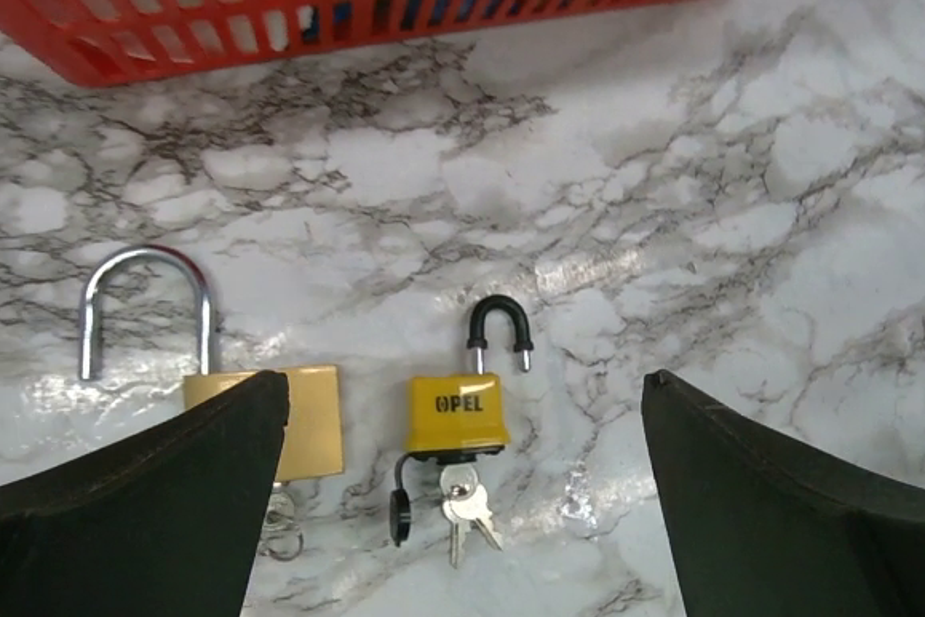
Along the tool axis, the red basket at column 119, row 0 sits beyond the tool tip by fourteen centimetres.
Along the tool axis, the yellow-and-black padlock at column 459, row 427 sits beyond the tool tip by six centimetres.
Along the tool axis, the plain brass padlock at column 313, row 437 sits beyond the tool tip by five centimetres.
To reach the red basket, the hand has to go left.
